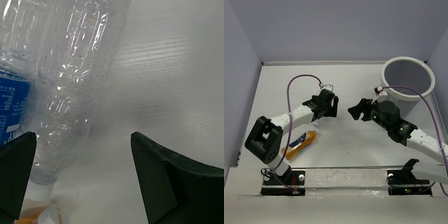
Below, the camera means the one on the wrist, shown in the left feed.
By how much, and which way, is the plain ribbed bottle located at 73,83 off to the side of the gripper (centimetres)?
left 1.3 cm
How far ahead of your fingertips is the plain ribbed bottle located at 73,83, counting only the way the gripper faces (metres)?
roughly 0.076 m
